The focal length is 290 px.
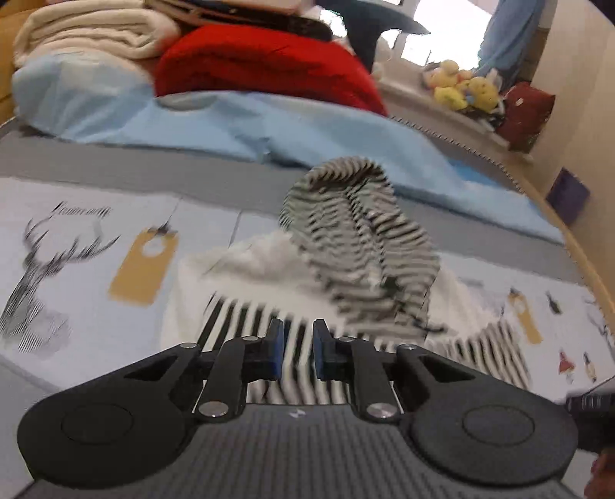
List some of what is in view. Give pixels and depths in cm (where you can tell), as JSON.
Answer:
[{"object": "light blue sheet", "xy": [193, 122], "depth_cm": 53.9}, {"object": "cream blanket", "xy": [87, 31]}, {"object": "red blanket", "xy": [266, 65], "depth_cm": 49.1}]

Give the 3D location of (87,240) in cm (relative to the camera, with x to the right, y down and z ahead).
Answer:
(-29.0, -2.3, 31.1)

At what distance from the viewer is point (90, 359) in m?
0.216

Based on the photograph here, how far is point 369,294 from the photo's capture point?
319 mm

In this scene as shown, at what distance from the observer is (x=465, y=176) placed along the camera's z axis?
2.576 ft

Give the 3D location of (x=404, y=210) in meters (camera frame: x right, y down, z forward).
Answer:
(0.207, -0.093, 0.540)

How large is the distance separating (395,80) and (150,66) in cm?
102.5

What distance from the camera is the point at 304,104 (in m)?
0.534

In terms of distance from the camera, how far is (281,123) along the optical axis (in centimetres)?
53.1

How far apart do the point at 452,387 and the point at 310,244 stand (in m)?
0.281

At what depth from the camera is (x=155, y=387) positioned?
0.064 meters

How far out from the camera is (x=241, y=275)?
1.066 ft

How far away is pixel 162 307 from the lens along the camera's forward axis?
0.928ft

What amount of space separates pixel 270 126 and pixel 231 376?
1.772ft

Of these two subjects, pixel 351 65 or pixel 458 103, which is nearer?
pixel 351 65

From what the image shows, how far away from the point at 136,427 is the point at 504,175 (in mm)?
1398

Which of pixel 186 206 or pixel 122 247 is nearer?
pixel 122 247

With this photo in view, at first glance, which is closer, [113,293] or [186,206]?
[113,293]
